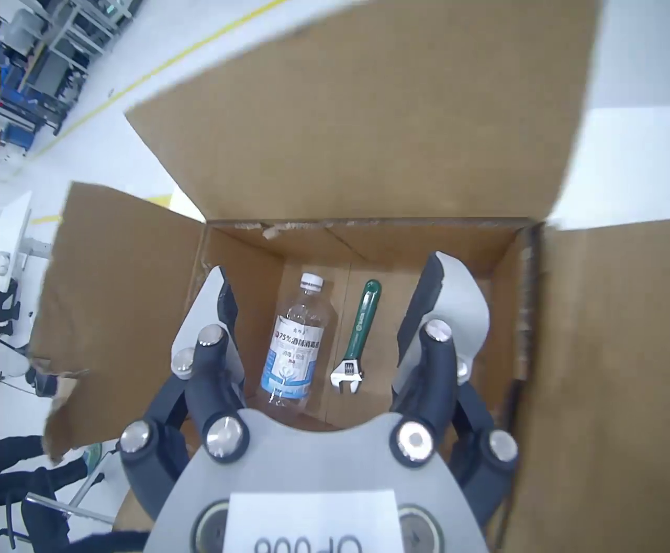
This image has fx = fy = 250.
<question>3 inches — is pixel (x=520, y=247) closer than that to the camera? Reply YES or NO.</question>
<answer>NO.</answer>
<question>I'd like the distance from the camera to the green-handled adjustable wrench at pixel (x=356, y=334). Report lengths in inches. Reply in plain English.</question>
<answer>It's 13.0 inches away.</answer>
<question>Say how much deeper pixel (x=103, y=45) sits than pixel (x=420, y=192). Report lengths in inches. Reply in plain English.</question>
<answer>My estimate is 115.2 inches.</answer>
